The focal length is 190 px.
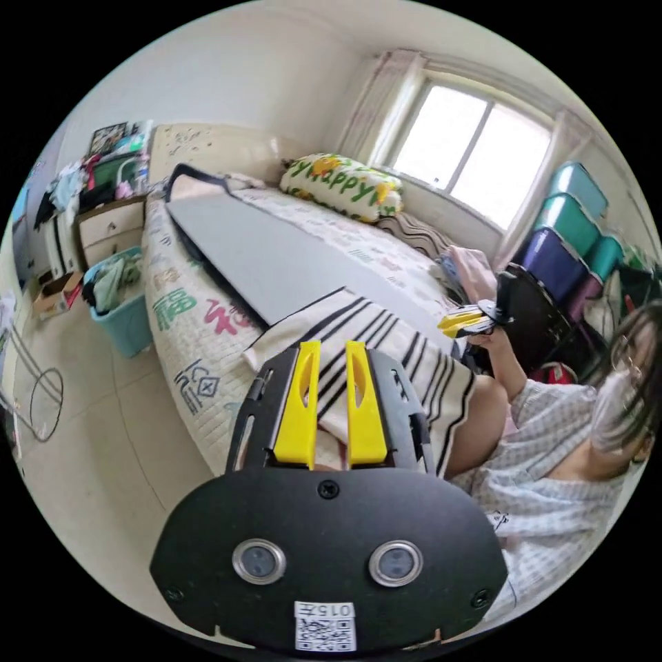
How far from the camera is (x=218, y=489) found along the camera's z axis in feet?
0.135

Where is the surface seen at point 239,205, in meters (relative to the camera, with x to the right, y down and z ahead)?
(-0.515, -0.707, 0.828)

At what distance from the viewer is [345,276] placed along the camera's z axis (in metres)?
0.538

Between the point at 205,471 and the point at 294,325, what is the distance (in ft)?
0.882

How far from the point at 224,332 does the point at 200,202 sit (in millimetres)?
1044

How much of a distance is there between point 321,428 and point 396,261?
0.874 meters

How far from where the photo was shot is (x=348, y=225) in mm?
1127

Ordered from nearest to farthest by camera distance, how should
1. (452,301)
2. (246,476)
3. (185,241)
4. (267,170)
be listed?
(246,476) < (185,241) < (452,301) < (267,170)

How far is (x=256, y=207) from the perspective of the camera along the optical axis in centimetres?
90.4

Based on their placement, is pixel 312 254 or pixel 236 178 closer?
pixel 312 254

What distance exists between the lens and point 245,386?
0.799 ft

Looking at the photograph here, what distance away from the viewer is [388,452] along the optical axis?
0.203 feet

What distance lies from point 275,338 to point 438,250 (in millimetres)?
1517

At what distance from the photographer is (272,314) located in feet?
1.117

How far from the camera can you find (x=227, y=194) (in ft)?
3.322

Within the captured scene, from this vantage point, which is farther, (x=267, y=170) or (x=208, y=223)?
(x=267, y=170)

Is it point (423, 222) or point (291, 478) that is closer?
point (291, 478)

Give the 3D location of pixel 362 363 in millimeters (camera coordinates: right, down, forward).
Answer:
(14, 14, 101)

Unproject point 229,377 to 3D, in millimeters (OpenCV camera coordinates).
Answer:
(-148, 57, 246)

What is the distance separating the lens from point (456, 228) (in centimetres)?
138.4

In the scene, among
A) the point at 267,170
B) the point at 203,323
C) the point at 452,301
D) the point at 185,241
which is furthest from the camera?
the point at 267,170

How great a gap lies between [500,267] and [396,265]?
1018 mm

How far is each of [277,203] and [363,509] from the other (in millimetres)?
1473
